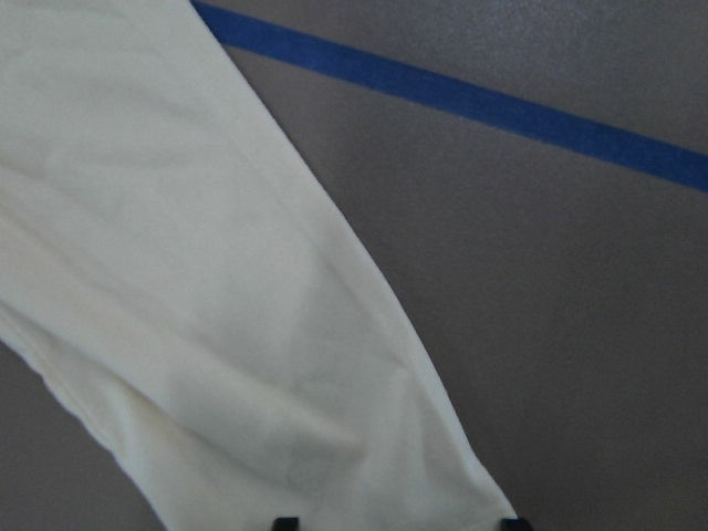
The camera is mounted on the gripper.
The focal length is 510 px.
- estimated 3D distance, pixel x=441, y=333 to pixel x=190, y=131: 0.10 m
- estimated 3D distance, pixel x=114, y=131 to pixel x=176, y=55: 0.03 m
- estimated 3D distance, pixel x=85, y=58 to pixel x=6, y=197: 0.05 m
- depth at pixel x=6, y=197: 0.16 m
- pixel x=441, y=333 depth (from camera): 0.15 m
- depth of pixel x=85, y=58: 0.16 m
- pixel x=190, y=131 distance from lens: 0.16 m
